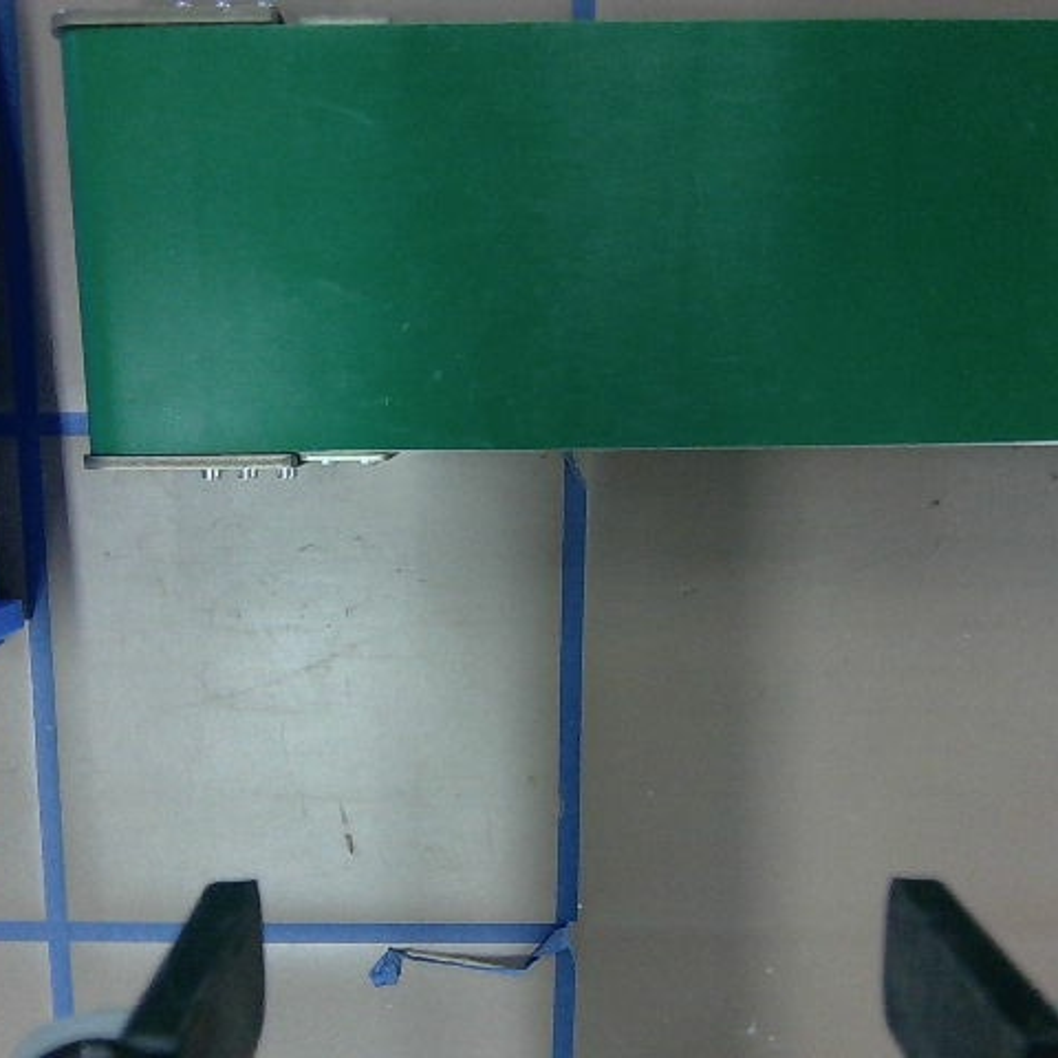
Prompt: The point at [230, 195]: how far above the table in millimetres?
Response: 69 mm

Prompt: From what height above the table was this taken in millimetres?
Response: 450 mm

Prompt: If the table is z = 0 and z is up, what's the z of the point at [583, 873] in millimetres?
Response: 0 mm

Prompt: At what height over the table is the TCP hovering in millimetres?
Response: 300 mm

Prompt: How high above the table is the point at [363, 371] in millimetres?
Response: 69 mm

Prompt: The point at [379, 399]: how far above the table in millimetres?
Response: 70 mm

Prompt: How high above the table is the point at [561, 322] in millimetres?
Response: 68 mm

